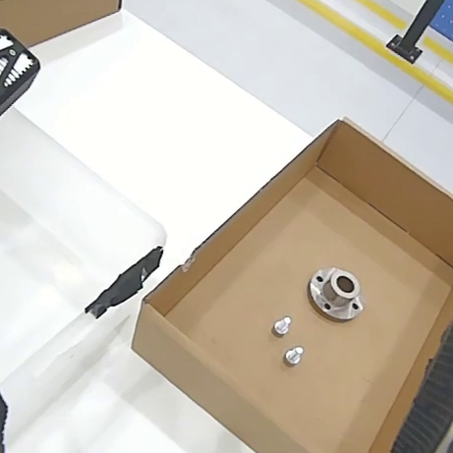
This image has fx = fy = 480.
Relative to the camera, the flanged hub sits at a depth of 0.433 meters.
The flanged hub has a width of 0.048 meters.
